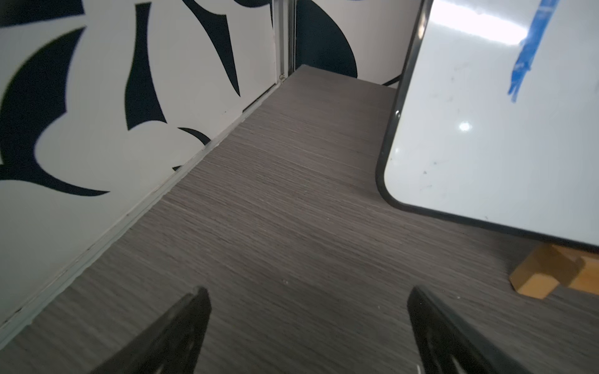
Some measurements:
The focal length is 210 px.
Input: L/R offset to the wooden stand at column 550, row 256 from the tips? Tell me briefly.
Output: 17.2 cm to the right, approximately.
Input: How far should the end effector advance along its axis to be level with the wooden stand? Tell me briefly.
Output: Close to 4.5 cm.
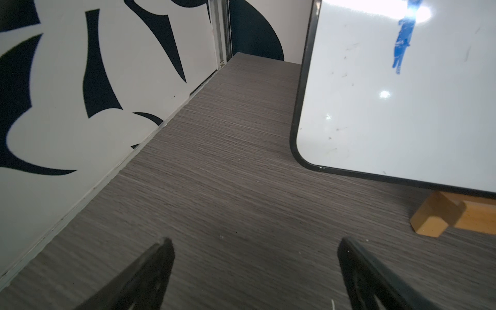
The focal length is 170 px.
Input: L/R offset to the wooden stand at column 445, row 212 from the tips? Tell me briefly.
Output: 15.5 cm to the right, approximately.
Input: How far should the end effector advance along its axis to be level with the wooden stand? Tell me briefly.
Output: Close to 3.9 cm.
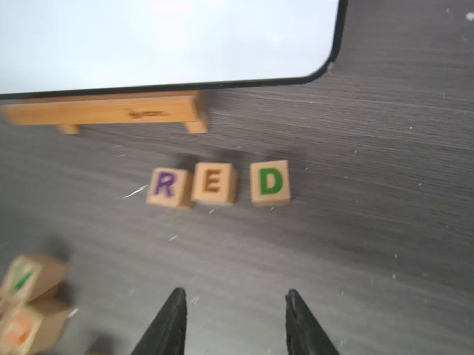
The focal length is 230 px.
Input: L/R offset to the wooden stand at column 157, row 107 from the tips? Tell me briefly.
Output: 7.6 cm to the left, approximately.
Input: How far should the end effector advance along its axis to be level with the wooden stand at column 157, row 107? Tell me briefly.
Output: Close to 12.8 cm.
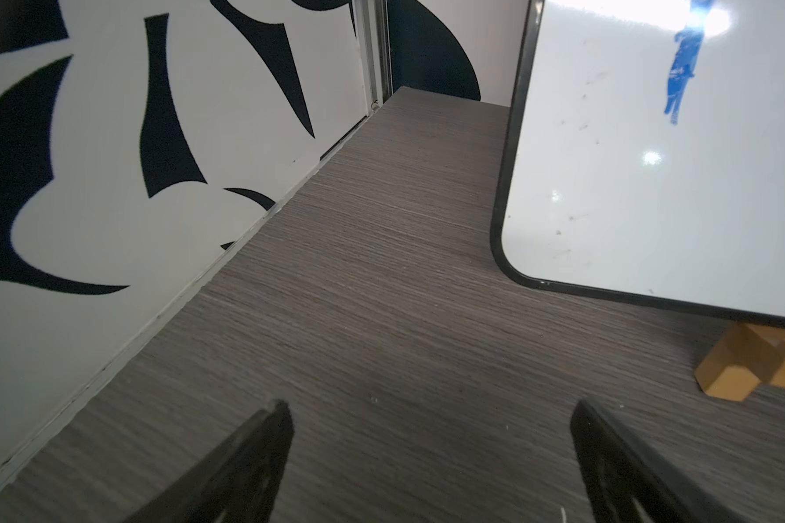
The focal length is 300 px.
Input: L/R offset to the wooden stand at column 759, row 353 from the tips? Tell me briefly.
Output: 15.5 cm to the right, approximately.
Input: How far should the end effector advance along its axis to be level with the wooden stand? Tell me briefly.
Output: Close to 3.8 cm.
